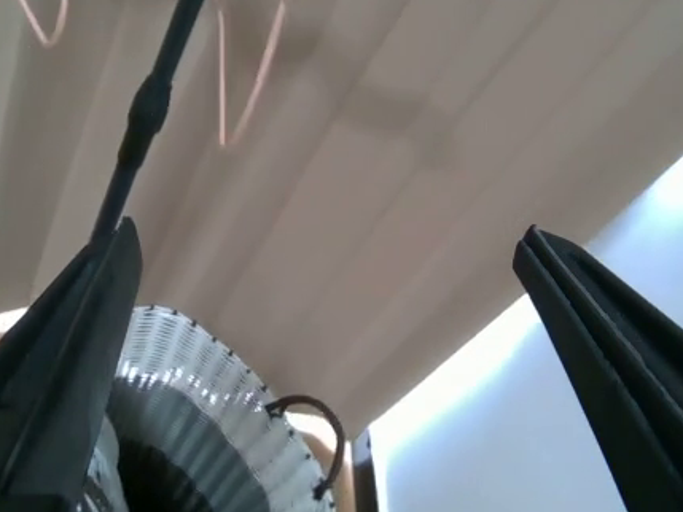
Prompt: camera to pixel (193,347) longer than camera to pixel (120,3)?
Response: yes

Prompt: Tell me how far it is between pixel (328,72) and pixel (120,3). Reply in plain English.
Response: Just about 290 millimetres.

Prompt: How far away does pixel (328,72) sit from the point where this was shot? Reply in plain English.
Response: 748 millimetres from the camera.

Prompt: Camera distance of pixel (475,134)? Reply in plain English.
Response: Around 838 millimetres.

